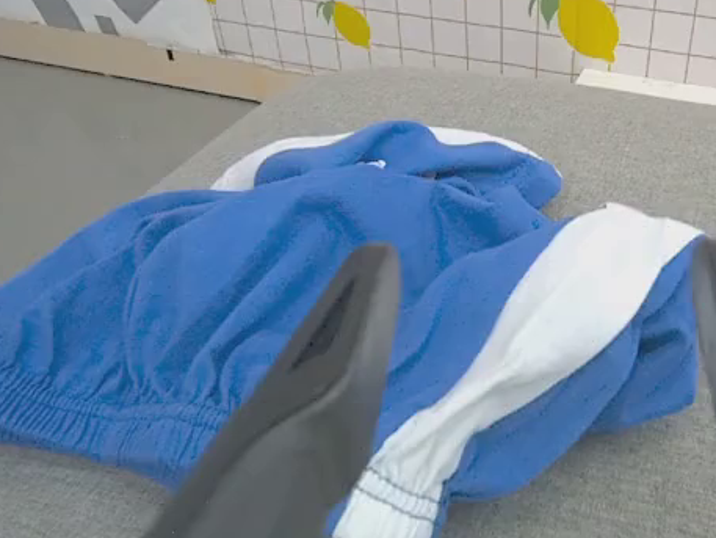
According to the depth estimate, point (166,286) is 26 cm from the camera.
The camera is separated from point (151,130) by 124 cm.
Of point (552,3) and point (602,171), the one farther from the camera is point (552,3).
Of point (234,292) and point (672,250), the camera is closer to point (672,250).
